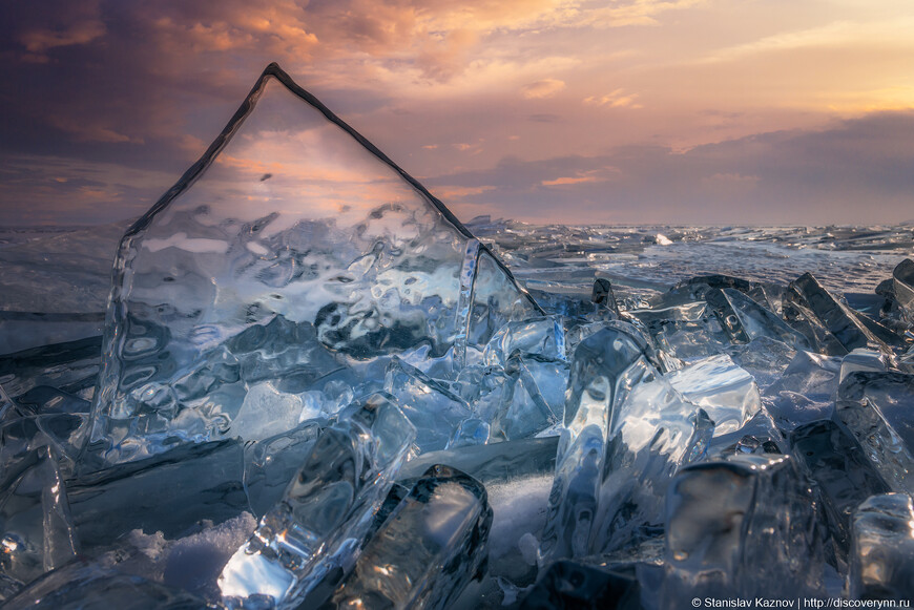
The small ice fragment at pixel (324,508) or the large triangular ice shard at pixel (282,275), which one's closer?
the small ice fragment
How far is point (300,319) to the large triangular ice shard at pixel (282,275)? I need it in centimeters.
11.0 cm
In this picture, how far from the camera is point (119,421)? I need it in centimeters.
129.3 cm
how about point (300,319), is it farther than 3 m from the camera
no
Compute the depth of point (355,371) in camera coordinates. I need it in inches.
59.5 in
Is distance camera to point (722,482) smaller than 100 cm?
yes
